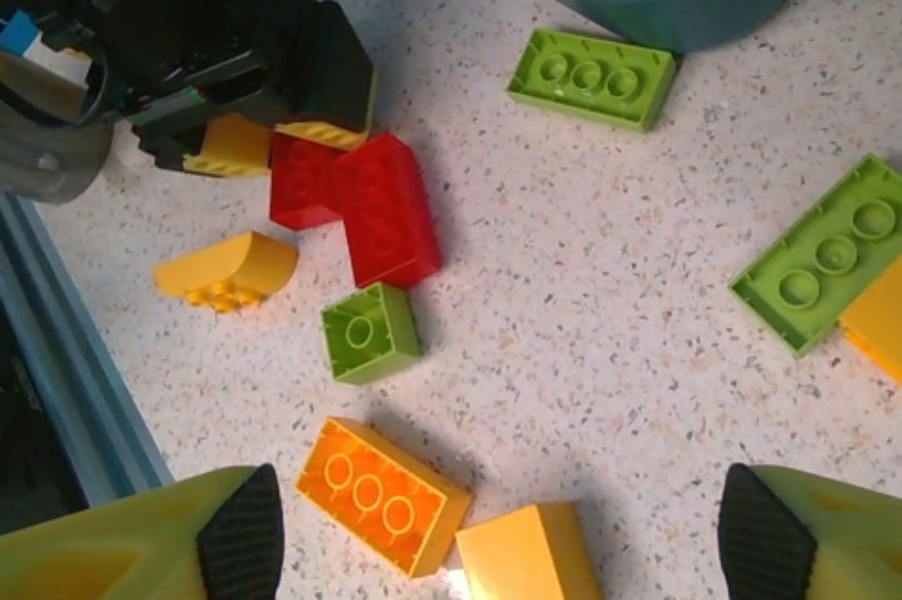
[request] Would sliding the green brick seen at (x=367, y=329) a little rightward in the image bring it nearer to the square yellow brick seen at (x=534, y=593)?
[reply] Yes.
[request] Would the right arm have the shorter reach to the green lego seen at (x=857, y=229), if arms stood at the photo's left and right edges?
[reply] Yes.
[request] Suppose a straight sweep across the picture passes the green brick seen at (x=367, y=329) and then the square yellow brick seen at (x=534, y=593). Does it end on the left or right side?
[reply] Right.
[request] If the camera had to face away from the green lego seen at (x=857, y=229), which way would it rotate, right or left?
[reply] Left.
[request] If y increases upward from the bottom of the image, is the y of the square yellow brick seen at (x=534, y=593) minus the y of the green brick seen at (x=367, y=329) negative or positive?
[reply] Negative.
